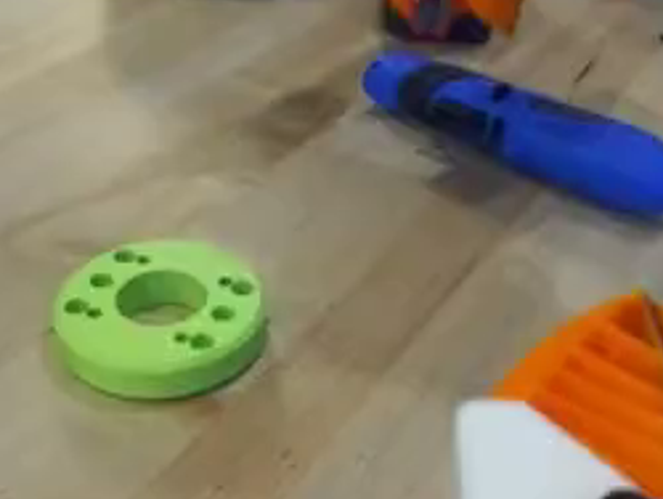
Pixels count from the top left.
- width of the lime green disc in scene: 0.085 m
